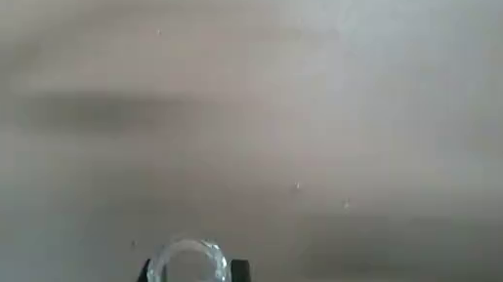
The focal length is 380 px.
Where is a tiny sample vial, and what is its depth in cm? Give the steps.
Position in the image: (189, 270)
Endpoints: (147, 280), (230, 280)
Apparent size = 230 − 147 = 83 px
True size ≈ 2.8 cm
Depth = focal length × true size ÷ apparent size = 380 × 2.8 ÷ 83 = 12.8 cm
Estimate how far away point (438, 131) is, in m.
0.285
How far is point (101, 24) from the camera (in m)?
0.345
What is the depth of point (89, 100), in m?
0.318
